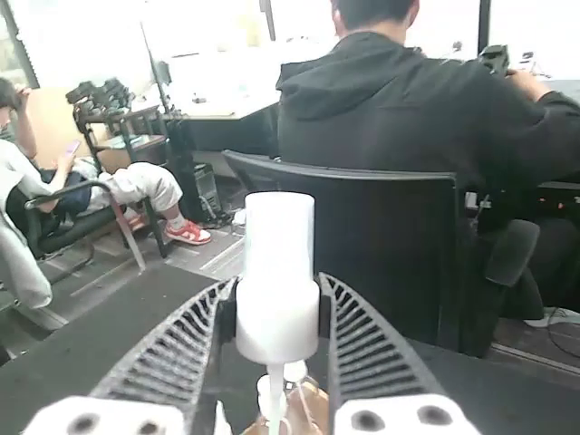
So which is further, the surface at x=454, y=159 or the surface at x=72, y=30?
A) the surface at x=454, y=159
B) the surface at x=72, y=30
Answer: B) the surface at x=72, y=30
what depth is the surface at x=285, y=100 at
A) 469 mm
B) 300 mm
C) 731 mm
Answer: C) 731 mm
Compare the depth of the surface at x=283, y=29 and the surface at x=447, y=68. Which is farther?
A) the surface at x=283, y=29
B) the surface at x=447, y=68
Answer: A) the surface at x=283, y=29
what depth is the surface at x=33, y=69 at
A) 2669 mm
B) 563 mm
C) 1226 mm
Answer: A) 2669 mm
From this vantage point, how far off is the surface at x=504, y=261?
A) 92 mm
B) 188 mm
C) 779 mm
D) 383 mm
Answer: C) 779 mm
